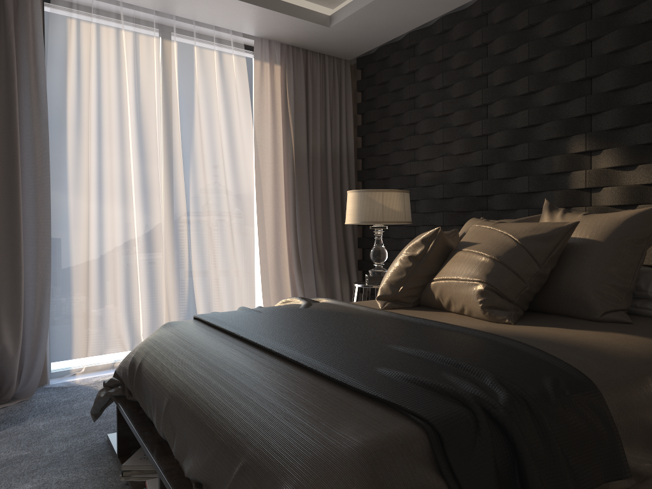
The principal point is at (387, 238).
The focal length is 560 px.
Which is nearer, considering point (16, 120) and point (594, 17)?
point (594, 17)

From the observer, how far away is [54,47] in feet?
11.5

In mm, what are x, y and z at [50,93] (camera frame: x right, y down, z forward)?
(-2093, -905, 3480)

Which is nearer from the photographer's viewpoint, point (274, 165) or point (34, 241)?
point (34, 241)

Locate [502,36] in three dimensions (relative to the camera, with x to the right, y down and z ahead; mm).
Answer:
(721, -1271, 3520)

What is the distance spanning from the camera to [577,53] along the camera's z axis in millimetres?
3094

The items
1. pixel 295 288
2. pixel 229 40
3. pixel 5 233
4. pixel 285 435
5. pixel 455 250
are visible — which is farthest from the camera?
pixel 295 288

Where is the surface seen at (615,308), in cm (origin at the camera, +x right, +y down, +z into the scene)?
(88, 27, 217)

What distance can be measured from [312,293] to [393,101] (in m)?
1.72

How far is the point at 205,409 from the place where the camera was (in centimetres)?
156

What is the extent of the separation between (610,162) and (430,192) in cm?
154

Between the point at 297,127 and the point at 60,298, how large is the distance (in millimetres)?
2192

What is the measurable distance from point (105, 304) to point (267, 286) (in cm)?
122

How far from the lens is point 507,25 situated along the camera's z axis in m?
3.53

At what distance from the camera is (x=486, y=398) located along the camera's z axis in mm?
1300

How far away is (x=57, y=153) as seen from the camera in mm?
3514

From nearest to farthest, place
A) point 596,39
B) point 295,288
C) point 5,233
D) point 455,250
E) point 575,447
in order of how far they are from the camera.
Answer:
1. point 575,447
2. point 455,250
3. point 596,39
4. point 5,233
5. point 295,288

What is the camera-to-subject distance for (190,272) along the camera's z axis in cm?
407

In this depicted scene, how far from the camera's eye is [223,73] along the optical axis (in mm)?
4290

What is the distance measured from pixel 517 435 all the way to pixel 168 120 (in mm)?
3563

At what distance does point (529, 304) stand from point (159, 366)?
1502 mm

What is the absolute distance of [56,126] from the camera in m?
3.51
